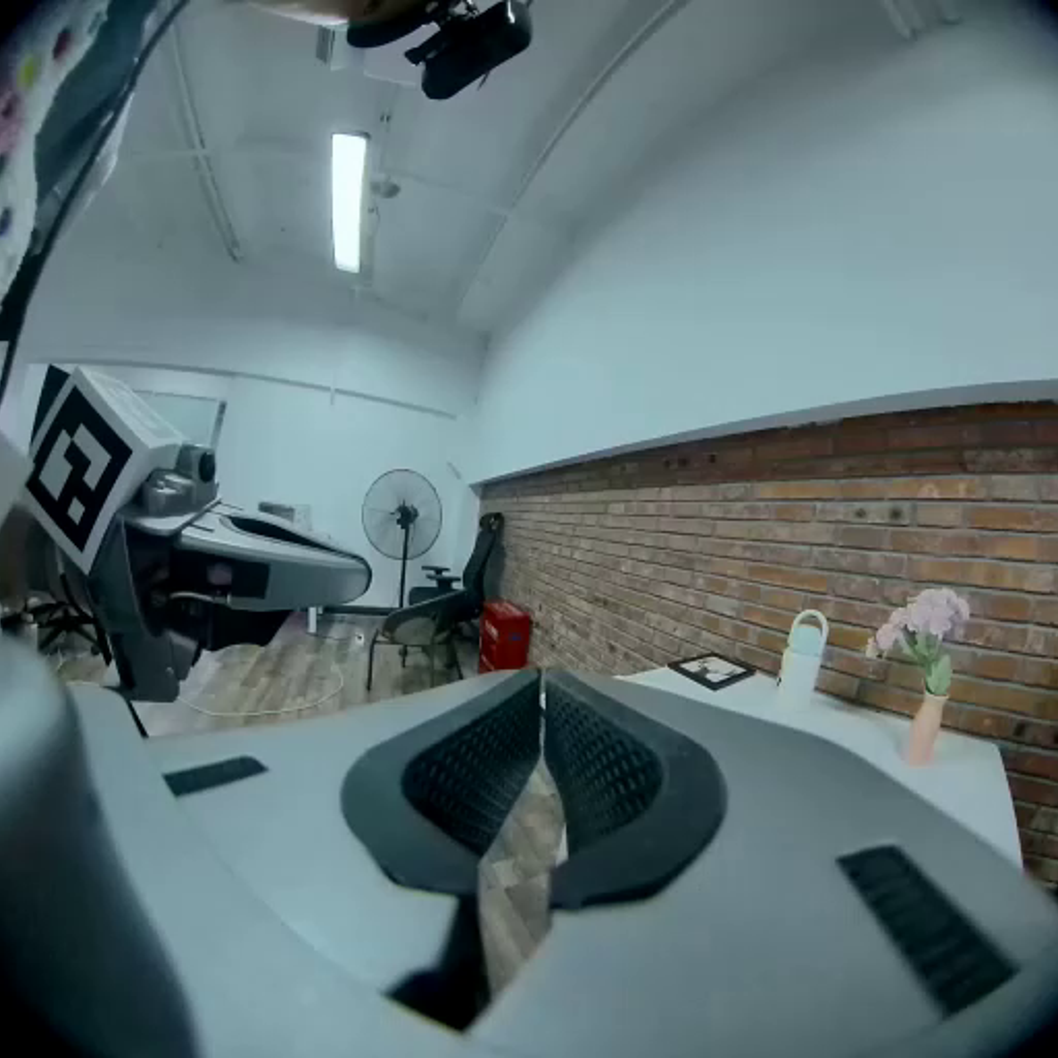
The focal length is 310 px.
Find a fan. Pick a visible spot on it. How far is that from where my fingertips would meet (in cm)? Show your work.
Where the fingertips would meet: at (528, 664), depth ≈ 10.7 cm
Fan: at (401, 509), depth ≈ 258.3 cm
Ahead = object depth - fingertip depth = 258.3 - 10.7 = 247.6 cm
Right of the fingertips ≈ -127.3 cm
Down from the fingertips ≈ -12.8 cm
Distance = sqrt(ahead^2 + right^2 + down^2) = sqrt(247.6^2 + (-127.3)^2 + (-12.8)^2) = 278.7 cm
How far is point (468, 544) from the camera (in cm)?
301.3
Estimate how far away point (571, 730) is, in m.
0.087
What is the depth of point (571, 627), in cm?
151.9
